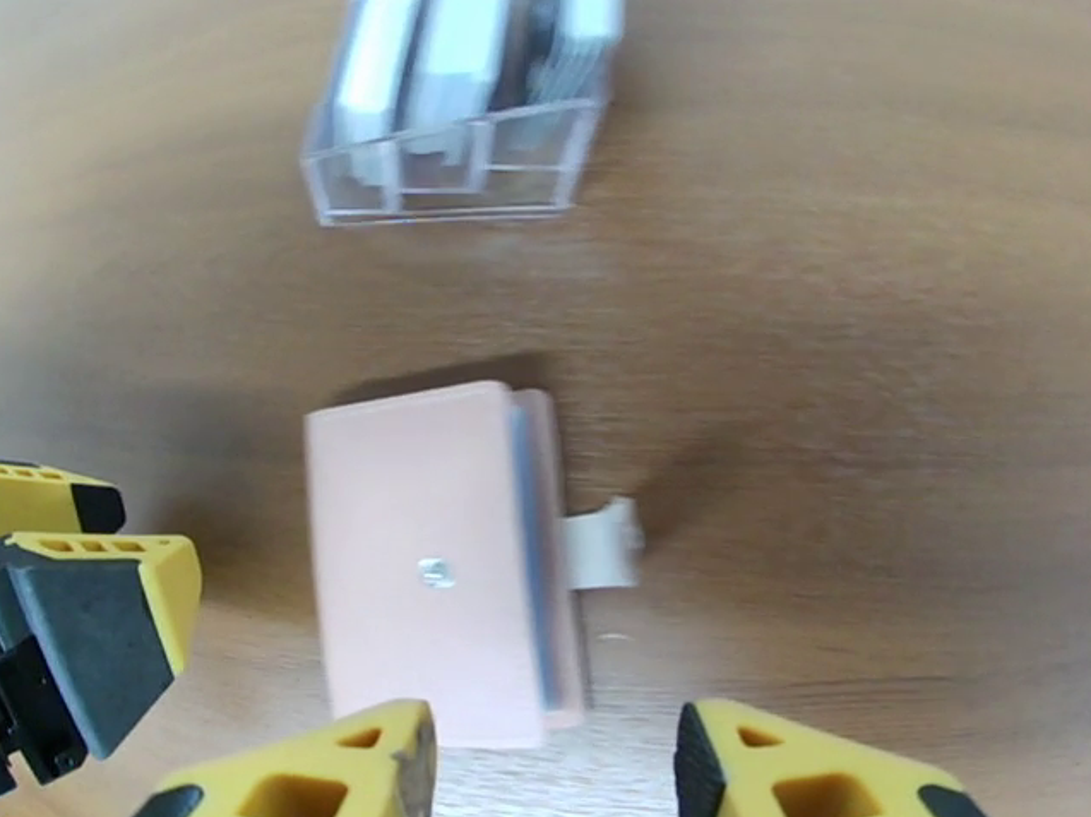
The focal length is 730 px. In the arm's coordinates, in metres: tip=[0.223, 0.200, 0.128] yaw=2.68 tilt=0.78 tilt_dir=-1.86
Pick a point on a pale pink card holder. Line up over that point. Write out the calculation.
Pale pink card holder: at (454, 562)
Where the gripper would land: (661, 628)
Error right in the image ~ -0.058 m
Error up in the image ~ 0.020 m
Image right, in the arm's axes = (cos(yaw), sin(yaw)) = (cos(2.68), sin(2.68)) = (-0.895, 0.445)
Image up, in the arm's axes = (-sin(yaw), cos(yaw)) = (-0.445, -0.895)
Move = error right * image right + error up * image up = -0.058 * (-0.895, 0.445) + 0.020 * (-0.445, -0.895) = (0.043, -0.044) m
New position = tip + move = (0.223, 0.200) + (0.043, -0.044) = (0.266, 0.156) m
Distance to move = sqrt(0.043**2 + (-0.044)**2) = 0.062 m
Lined up already (within 0.02 m)? 0.062 >= 0.02, so no
